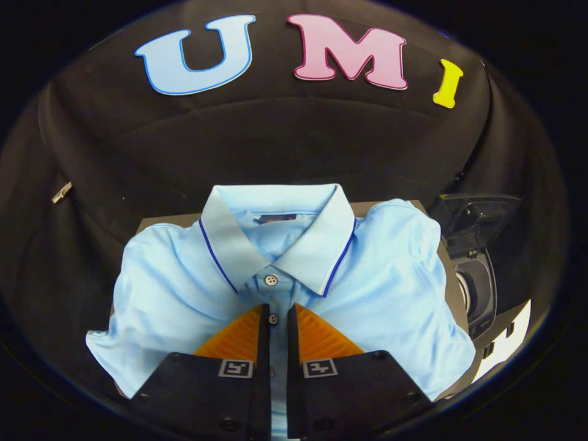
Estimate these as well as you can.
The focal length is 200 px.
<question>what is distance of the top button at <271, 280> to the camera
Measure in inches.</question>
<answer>5.8</answer>
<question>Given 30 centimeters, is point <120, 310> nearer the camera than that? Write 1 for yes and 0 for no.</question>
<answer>1</answer>
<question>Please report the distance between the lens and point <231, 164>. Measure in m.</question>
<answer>0.611</answer>
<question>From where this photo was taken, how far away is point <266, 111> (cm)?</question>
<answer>48.6</answer>
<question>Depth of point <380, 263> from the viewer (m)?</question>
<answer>0.154</answer>
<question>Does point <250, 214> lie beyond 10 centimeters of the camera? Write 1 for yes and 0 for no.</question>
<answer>1</answer>
